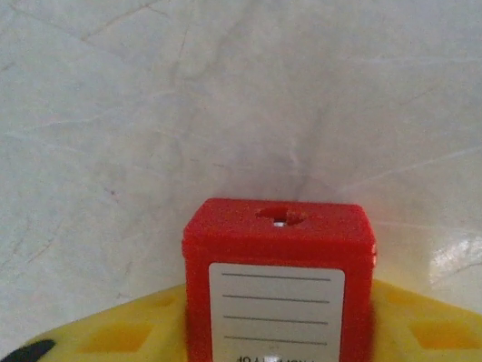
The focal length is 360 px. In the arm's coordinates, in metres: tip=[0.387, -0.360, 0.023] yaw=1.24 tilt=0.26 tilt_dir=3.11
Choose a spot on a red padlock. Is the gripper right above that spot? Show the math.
Red padlock: at (279, 282)
Going straight down, the gripper lands at: (277, 301)
Error right in the picture: about 0.001 m
Error up in the picture: about 0.017 m
Picture right, in the arm's axes = (cos(yaw), sin(yaw)) = (cos(1.24), sin(1.24)) = (0.325, 0.946)
Picture up, in the arm's axes = (-sin(yaw), cos(yaw)) = (-0.946, 0.325)
Move = error right * picture right + error up * picture up = 0.001 * (0.325, 0.946) + 0.017 * (-0.946, 0.325) = (-0.016, 0.006) m
Target = tip + move = (0.387, -0.360) + (-0.016, 0.006) = (0.371, -0.354) m
Distance to move = sqrt((-0.016)^2 + 0.006^2) = 0.017 m
Lined up (within 0.02 m)? 0.017 < 0.02, so yes
